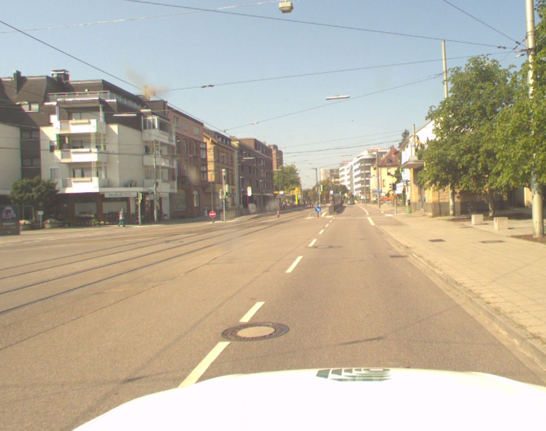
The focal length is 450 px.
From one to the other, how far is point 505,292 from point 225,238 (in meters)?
18.1

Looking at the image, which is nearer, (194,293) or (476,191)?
(194,293)

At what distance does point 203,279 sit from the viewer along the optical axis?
10.2 m

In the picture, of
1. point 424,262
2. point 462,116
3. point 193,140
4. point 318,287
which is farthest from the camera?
point 193,140

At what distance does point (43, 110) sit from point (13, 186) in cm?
942

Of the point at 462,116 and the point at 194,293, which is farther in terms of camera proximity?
the point at 462,116

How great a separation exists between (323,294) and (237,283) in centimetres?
226

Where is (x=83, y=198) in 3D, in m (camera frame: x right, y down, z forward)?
(-19.23, -1.87, 51.38)

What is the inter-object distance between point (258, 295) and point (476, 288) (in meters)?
3.60

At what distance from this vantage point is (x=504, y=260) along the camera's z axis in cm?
927

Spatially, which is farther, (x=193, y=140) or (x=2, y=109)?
(x=193, y=140)

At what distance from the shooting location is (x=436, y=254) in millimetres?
11378

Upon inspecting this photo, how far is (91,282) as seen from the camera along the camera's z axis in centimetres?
1115

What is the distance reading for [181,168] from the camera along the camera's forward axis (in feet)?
212

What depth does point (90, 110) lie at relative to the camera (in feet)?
158

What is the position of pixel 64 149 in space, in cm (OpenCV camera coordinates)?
(-1977, -643, 4794)

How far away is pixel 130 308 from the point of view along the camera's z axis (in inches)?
304

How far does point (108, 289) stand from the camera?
9.90m

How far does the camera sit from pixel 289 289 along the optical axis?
8272mm

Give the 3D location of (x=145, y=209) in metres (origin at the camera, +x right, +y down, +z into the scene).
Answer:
(-13.57, -0.77, 53.11)

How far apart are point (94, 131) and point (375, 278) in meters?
42.8

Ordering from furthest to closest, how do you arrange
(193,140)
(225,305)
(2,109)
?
(193,140), (2,109), (225,305)

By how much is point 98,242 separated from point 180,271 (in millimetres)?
15025
